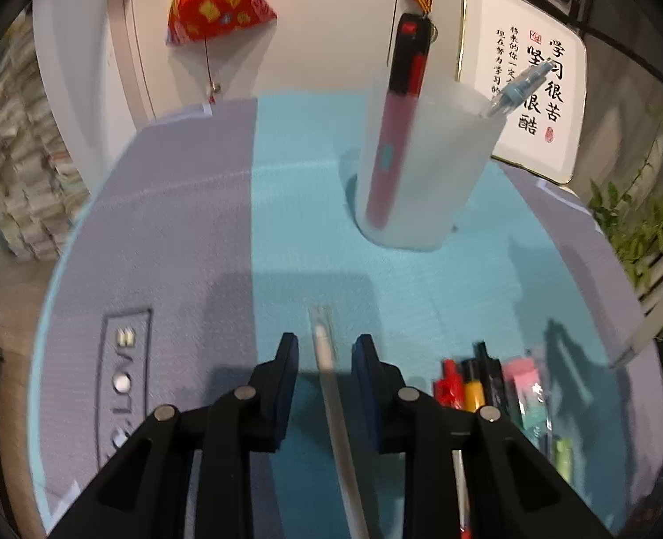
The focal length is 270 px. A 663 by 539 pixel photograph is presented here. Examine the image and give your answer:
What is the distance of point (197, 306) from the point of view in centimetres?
13.3

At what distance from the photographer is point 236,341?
0.410 feet

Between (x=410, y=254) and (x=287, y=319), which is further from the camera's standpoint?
(x=410, y=254)

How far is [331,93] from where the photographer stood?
1.040 ft

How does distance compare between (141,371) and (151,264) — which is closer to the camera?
(141,371)

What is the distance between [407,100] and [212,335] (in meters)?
0.140

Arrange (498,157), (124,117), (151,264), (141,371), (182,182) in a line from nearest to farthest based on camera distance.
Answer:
(141,371) → (151,264) → (182,182) → (498,157) → (124,117)

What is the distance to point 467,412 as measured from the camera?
6.5 cm

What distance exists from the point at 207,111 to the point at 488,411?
38.7cm

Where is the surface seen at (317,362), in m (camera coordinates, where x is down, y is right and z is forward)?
(0.044, -0.007, 0.122)

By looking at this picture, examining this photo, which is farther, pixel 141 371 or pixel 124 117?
pixel 124 117

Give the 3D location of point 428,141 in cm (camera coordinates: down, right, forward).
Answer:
(-5.5, 4.2, 10.2)

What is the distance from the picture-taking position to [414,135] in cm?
10.1

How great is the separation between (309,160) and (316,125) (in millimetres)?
73

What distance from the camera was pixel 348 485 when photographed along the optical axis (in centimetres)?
8.9

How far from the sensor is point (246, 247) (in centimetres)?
15.8

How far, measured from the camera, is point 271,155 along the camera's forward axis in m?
0.217

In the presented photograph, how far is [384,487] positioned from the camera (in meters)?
0.089

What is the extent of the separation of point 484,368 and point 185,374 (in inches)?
5.90

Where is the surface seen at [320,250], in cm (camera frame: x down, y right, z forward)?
(-1.1, -0.7, 16.0)

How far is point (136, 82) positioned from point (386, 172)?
0.602 meters

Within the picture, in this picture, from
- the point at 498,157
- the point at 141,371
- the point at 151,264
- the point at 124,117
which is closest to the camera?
the point at 141,371

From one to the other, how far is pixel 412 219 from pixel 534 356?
11.3 cm
